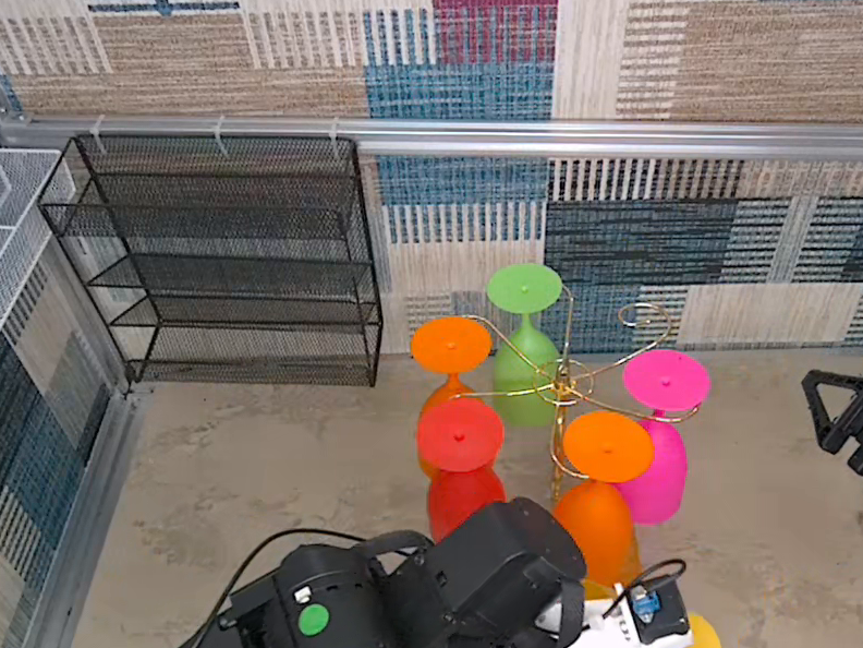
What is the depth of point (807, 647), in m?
0.946
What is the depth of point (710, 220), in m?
1.104
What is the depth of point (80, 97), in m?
0.940
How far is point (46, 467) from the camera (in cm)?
107.5
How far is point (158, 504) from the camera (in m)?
1.093
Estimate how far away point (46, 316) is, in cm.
108.8
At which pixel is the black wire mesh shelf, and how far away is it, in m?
(216, 260), 1.127 m
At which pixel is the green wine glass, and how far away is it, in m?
(524, 394), 0.773 m
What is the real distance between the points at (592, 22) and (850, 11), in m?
0.277
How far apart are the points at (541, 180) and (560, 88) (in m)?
0.124
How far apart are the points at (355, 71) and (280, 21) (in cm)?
9.3
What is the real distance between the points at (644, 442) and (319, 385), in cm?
63.9
